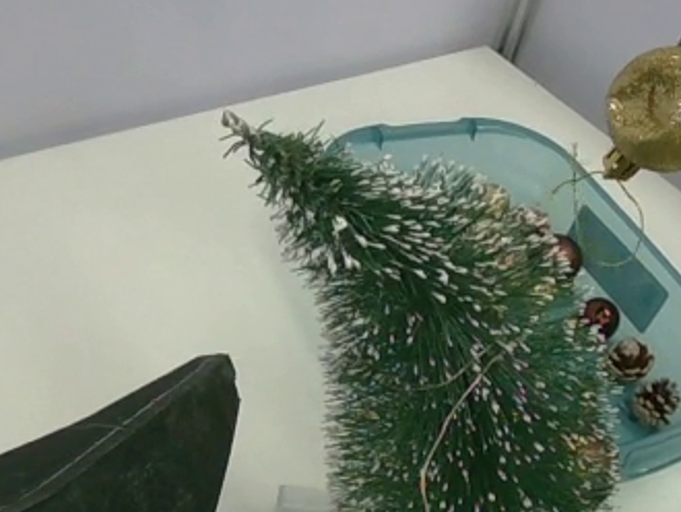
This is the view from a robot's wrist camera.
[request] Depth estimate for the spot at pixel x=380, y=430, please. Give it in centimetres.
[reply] The spot at pixel x=380, y=430 sits about 22.1 cm away.
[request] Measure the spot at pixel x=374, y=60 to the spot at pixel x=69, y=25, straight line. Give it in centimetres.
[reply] Just about 36.8 cm.
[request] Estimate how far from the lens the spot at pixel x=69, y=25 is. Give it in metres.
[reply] 0.706 m or so.
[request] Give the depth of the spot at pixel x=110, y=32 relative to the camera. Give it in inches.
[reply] That's 28.8 in.
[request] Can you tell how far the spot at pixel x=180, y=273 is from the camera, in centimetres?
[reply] The spot at pixel x=180, y=273 sits about 65.9 cm away.
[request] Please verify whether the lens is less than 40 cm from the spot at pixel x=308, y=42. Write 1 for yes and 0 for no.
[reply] 0
